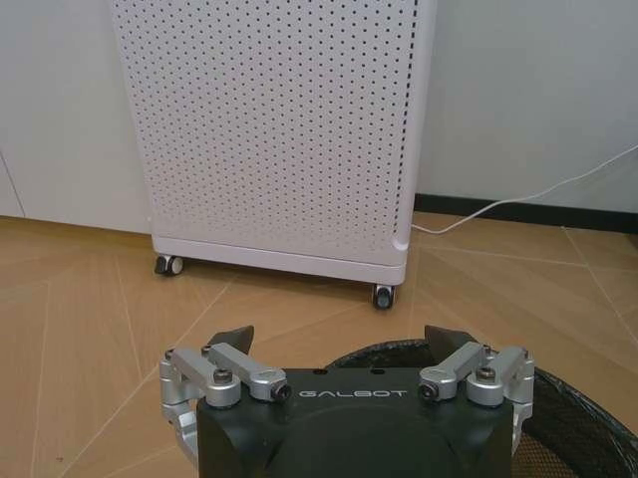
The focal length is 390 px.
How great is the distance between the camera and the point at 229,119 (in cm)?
68.5

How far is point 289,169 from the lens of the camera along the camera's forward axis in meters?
0.699

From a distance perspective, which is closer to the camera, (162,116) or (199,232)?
(162,116)

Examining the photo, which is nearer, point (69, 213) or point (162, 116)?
point (162, 116)

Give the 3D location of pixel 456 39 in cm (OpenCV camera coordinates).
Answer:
(34.3, -52.0, 98.9)

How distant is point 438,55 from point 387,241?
0.595m

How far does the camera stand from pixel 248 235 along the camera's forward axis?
2.579 ft

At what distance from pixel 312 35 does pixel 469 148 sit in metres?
0.671

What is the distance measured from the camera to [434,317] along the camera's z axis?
0.758 metres

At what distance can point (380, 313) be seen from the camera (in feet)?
2.515

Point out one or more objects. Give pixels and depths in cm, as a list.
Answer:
- trash bin (583, 427): 27.3 cm

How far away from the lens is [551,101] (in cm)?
99.3

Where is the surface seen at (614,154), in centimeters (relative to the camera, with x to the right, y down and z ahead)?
(76.1, -23.1, 100.8)

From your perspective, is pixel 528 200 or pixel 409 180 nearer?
pixel 409 180

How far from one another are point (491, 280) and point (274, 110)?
0.593 metres

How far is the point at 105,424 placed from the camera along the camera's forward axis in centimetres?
54.4

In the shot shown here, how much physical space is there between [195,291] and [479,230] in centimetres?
76.8

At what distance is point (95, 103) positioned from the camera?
2.584ft
